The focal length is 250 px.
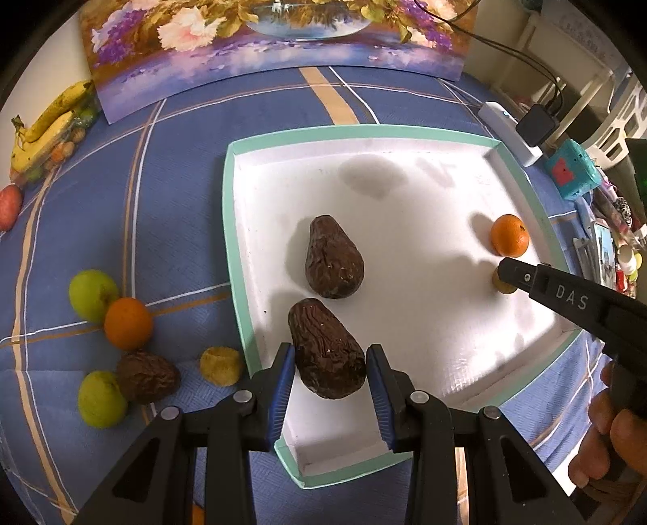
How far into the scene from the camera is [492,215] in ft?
0.65

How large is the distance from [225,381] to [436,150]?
268 millimetres

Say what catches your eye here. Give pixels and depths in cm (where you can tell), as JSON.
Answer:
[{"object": "orange", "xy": [510, 235], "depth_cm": 16.1}, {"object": "small yellow fruit", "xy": [222, 366], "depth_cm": 12.2}, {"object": "flower painting", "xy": [275, 36]}, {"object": "small olive-brown round fruit", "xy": [501, 282], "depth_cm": 16.1}, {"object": "dark wrinkled avocado", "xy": [325, 349], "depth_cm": 10.8}]

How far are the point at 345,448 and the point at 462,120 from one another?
0.39 m

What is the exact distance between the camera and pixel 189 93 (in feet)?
0.70

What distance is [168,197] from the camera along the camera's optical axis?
0.17 m

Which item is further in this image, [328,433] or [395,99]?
[395,99]

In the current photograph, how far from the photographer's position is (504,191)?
21.3 centimetres

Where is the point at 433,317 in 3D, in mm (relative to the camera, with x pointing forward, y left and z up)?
(161, -74, -23)

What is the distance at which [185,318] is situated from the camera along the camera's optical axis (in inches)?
5.69

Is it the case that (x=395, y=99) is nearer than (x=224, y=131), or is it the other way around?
(x=224, y=131)

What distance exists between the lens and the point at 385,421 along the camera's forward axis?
7.1 cm

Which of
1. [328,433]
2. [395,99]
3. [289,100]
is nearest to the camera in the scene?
[328,433]

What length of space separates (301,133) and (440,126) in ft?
0.61

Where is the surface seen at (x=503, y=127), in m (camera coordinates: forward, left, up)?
(0.243, -0.261, 0.232)

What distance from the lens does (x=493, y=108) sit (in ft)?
0.79

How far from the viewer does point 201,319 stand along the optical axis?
0.479 ft

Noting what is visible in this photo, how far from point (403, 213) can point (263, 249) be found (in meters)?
0.11
